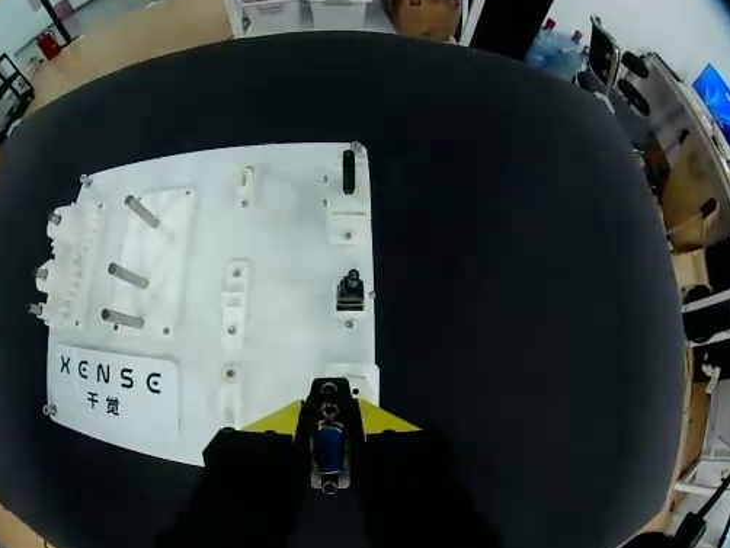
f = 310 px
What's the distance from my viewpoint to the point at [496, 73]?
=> ~31.6 centimeters.
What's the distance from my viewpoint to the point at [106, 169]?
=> ~22.6 centimeters.
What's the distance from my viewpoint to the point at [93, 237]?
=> ~19.2 centimeters.
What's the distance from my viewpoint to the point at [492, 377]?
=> ~20.3 centimeters.
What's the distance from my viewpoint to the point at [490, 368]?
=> ~20.5 centimeters.
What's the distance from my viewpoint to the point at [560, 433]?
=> ~19.3 centimeters.
